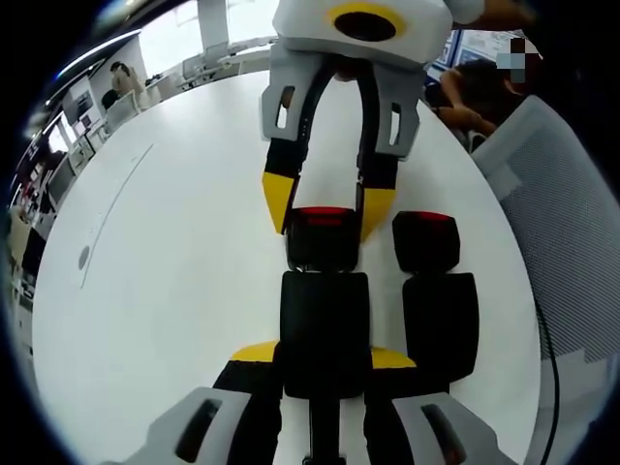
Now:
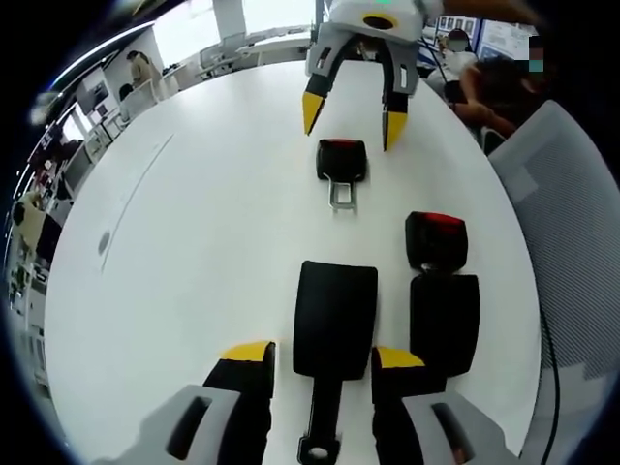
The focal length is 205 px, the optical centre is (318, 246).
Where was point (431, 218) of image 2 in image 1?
[420, 217]
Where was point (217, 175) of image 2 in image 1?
[196, 185]
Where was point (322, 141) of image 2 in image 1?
moved
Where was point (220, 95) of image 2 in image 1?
[200, 105]
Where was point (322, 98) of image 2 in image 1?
moved
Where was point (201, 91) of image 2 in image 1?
[181, 101]
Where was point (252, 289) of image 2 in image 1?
[234, 301]
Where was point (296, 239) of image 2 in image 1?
[279, 247]
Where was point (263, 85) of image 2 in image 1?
[243, 95]
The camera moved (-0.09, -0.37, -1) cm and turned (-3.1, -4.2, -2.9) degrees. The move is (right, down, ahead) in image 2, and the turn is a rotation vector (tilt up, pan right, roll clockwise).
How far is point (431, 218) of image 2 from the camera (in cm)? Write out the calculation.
Match in image 1: (420, 217)
Lens distortion: too large to triangulate
Depth ≈ 14.3 cm
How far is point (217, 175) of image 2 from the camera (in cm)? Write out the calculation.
Match in image 1: (196, 185)
Lens distortion: too large to triangulate
Depth ≈ 21.5 cm
